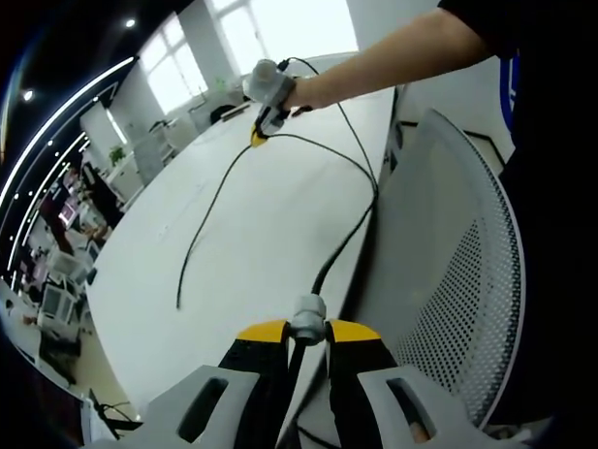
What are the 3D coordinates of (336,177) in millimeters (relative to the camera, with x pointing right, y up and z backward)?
(94, 116, -496)

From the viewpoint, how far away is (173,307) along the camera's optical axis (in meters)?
0.38

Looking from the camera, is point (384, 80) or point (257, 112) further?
point (257, 112)

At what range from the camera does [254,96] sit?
28.3cm

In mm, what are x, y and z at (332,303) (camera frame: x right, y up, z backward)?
(53, -125, -306)

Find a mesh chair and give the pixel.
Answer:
(458,275)

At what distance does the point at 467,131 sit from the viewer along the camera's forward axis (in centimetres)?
156.3

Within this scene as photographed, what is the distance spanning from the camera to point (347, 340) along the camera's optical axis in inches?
3.15

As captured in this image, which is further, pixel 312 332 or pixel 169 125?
pixel 169 125

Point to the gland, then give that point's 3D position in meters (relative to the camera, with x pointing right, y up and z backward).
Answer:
[308,319], at (0.005, -0.052, -0.104)

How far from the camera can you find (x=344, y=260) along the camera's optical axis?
13.79 inches

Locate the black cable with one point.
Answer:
[337, 251]

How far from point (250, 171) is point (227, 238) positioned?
0.862ft

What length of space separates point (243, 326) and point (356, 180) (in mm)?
398

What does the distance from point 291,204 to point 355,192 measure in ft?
0.49

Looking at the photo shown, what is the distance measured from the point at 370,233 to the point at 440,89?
7.225ft

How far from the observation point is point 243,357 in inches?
2.72

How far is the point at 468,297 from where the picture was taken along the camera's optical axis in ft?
0.33

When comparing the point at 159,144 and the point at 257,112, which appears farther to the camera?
the point at 159,144

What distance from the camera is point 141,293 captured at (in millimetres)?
433
